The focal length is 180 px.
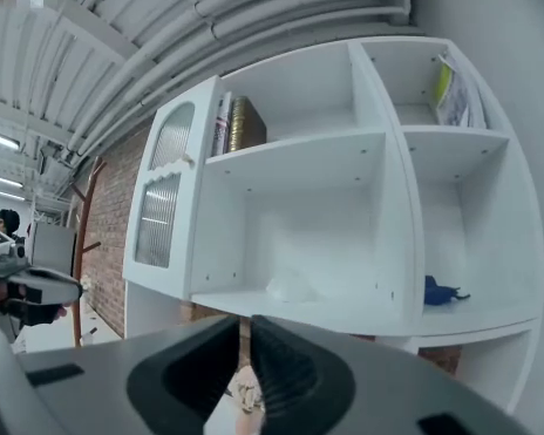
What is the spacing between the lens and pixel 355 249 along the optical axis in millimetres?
463

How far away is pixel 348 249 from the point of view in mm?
469

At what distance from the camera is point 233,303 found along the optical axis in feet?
1.02

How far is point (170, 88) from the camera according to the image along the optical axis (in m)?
1.03

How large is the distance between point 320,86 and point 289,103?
12.2cm

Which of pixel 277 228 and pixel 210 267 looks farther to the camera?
pixel 277 228

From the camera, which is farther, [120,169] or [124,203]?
[120,169]

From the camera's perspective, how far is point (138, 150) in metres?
1.17

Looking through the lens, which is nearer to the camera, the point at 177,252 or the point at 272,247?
the point at 177,252

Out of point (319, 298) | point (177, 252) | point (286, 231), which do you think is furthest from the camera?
point (286, 231)

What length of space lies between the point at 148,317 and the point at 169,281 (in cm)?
30.9

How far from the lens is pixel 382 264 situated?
13.62 inches

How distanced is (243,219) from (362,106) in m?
0.47

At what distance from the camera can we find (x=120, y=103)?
1019 millimetres

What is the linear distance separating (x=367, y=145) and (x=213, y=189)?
35.2cm

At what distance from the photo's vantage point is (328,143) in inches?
12.75

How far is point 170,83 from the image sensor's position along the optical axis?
98.0 centimetres

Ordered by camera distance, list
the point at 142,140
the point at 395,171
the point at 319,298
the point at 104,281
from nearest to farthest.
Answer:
1. the point at 395,171
2. the point at 319,298
3. the point at 104,281
4. the point at 142,140

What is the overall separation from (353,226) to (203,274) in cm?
40.9

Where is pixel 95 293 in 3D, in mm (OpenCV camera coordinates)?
(-1541, 672, 1018)

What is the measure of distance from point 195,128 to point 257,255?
0.41 meters

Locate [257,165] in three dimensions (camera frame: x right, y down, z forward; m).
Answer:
(-0.032, -0.121, 0.409)

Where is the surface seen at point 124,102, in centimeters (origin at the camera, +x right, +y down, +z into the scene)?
(-115.0, -98.0, 101.1)
